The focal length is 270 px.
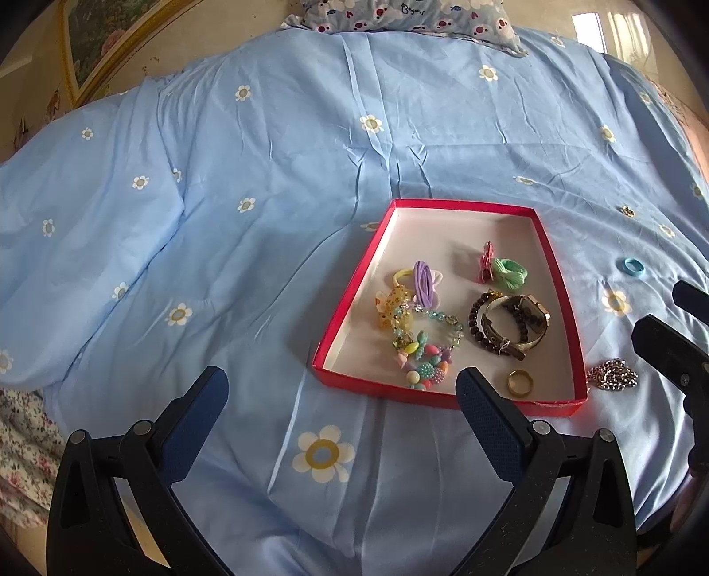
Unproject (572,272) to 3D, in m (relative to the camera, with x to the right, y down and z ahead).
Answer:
(0.266, -0.021, 0.232)

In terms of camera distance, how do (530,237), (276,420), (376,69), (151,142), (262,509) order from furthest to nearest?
1. (151,142)
2. (376,69)
3. (530,237)
4. (276,420)
5. (262,509)

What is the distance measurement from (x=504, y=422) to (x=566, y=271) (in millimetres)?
276

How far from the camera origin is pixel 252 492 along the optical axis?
0.532 ft

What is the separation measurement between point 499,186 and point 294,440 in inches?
18.66

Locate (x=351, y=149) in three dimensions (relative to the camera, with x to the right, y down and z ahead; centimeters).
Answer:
(2.0, -29.5, 51.4)

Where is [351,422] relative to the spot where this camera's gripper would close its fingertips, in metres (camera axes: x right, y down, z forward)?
(0.007, 0.064, 0.059)

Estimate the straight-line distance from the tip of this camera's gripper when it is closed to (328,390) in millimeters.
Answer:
96

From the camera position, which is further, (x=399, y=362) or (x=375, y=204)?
(x=375, y=204)

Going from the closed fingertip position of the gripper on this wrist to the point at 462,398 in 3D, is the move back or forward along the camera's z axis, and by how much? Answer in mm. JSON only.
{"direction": "back", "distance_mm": 31}

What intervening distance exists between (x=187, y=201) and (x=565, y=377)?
83.8cm

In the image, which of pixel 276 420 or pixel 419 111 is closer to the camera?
pixel 276 420

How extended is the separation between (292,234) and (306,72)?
0.388 m

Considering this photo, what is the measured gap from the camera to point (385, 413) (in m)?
0.187

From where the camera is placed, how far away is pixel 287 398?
0.710 ft

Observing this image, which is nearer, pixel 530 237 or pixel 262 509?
pixel 262 509

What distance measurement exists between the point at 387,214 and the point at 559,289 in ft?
0.781

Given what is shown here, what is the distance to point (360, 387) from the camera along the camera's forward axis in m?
0.193

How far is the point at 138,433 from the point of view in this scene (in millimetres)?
57

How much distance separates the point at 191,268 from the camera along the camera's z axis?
46.2 centimetres

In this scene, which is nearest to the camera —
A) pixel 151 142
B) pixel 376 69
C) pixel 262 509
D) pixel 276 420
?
pixel 262 509

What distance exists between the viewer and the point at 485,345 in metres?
0.203

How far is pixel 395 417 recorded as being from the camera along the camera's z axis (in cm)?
18.2

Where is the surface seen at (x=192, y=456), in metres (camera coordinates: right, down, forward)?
(-0.048, 0.053, 0.067)

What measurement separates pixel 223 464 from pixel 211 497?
35mm

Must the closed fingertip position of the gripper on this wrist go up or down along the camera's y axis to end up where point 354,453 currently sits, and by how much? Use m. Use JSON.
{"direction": "down", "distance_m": 0.080}

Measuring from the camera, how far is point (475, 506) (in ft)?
0.378
